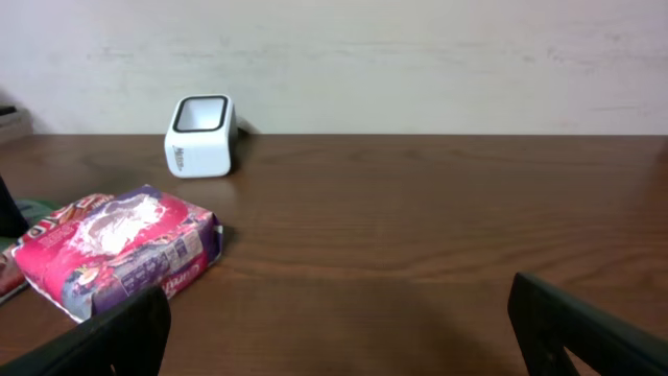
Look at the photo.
Roughly how far is the surface at (400, 89) from the surface at (527, 86) in the actual scene in cm? -> 20.9
Guess how far the surface at (97, 72) is from the lens. (in cm) -> 58.2
At what distance from the camera does the surface at (433, 247) appear in cm? -> 35.7
What's the camera's distance to the surface at (527, 86) in cm? -> 55.4
How distant is the surface at (97, 72) from the surface at (170, 80) in cm? -> 13.0
From where this photo was taken, how far away is the surface at (128, 117) in cm? -> 62.2
